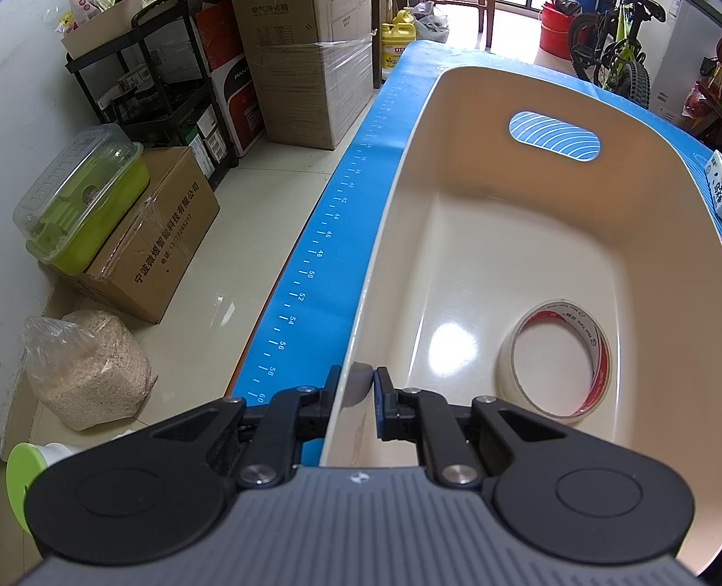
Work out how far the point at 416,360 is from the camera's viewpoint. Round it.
The point at 416,360 sits about 0.21 meters away.
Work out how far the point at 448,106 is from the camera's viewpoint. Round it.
The point at 448,106 sits about 0.21 meters away.
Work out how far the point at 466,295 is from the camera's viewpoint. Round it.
The point at 466,295 sits about 0.24 meters away.
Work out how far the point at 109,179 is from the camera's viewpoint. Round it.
The point at 109,179 sits about 0.54 meters away.
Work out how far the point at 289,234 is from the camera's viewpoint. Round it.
The point at 289,234 sits about 0.84 meters away.
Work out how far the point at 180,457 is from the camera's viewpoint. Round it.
The point at 180,457 sits about 0.06 meters away.
